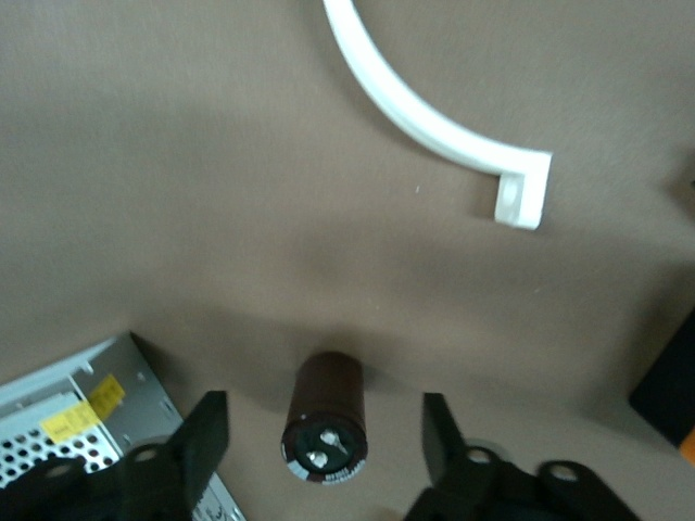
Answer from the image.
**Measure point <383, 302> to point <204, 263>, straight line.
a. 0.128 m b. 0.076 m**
b. 0.076 m

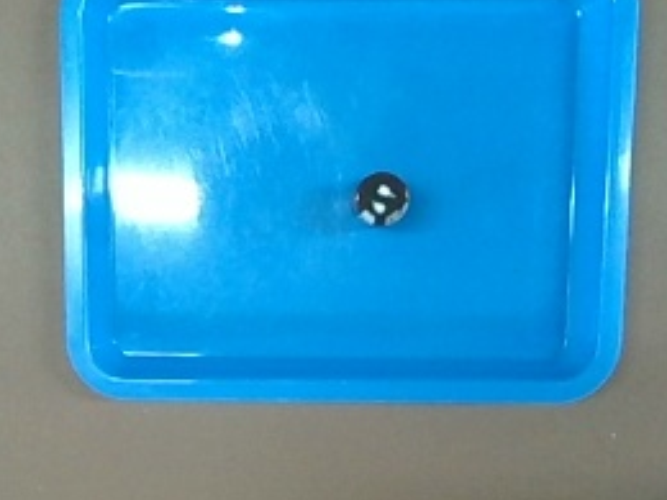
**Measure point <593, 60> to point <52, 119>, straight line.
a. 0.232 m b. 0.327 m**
b. 0.327 m

